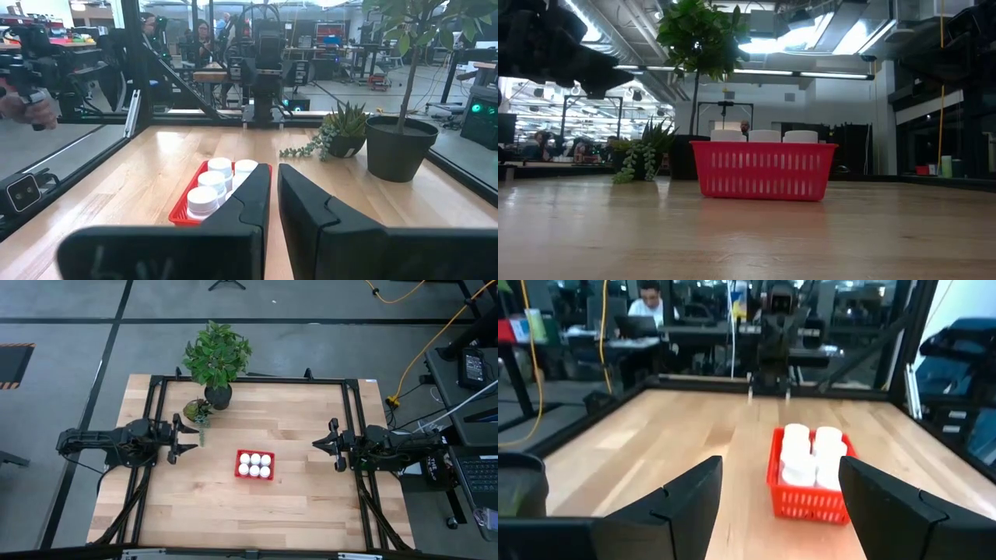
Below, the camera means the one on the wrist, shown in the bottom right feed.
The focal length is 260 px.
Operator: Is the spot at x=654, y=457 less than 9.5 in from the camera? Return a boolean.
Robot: False
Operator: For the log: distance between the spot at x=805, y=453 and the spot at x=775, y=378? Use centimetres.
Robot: About 43.8 cm
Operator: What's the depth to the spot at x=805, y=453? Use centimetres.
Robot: About 33.2 cm
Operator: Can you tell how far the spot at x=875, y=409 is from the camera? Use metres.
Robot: About 0.700 m
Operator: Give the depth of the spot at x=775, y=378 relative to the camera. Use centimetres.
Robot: About 73.8 cm
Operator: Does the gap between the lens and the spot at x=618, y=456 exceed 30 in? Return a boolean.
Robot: False
